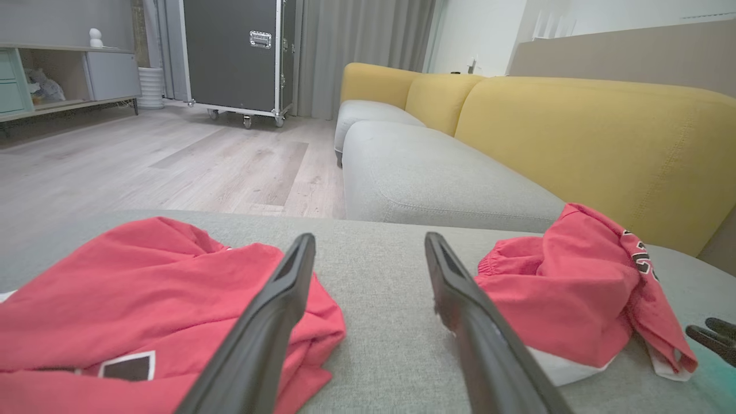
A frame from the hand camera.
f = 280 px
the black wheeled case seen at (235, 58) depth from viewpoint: 2.10 meters.
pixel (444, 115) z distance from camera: 1.69 meters.
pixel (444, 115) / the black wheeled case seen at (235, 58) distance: 1.64 meters.
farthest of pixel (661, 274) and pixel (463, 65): Pixel (463, 65).
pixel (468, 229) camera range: 0.44 meters.
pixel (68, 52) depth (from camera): 1.62 meters.
